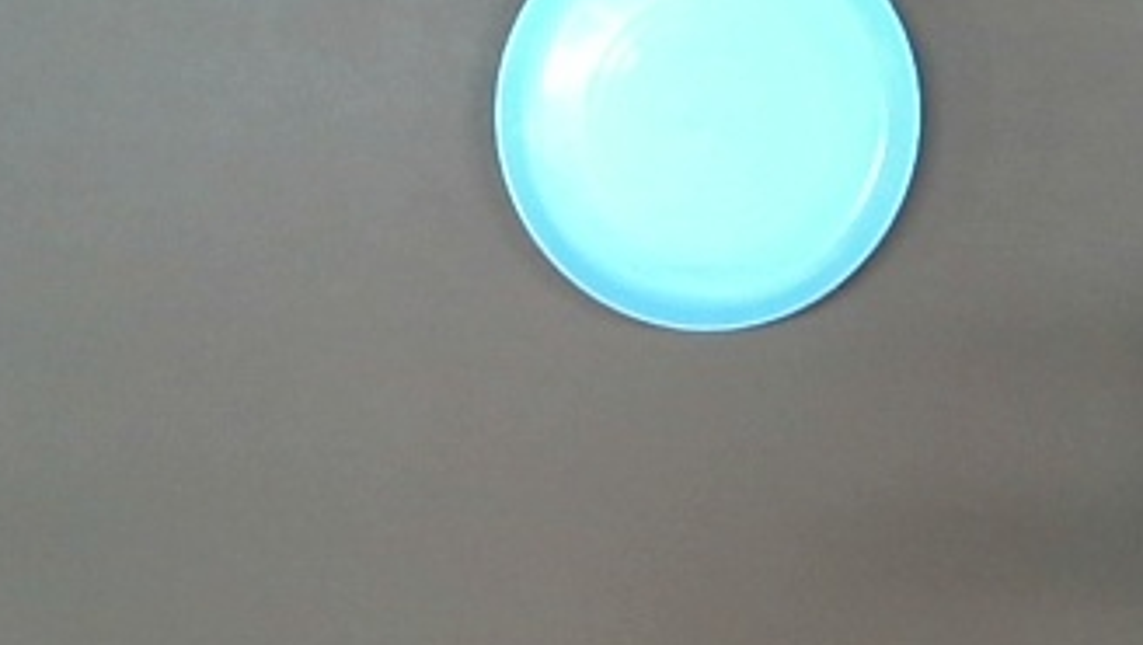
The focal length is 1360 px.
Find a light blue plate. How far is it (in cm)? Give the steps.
Pixel: (705, 92)
Edge pixels: (496, 115), (918, 115)
Apparent size = 918 − 496 = 422 px
True size ≈ 18.5 cm
Distance = focal length × true size / apparent size = 1360 × 18.5 / 422 = 59.6 cm
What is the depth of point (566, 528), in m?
0.643
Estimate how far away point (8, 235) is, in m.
0.625
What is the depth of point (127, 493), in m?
0.646
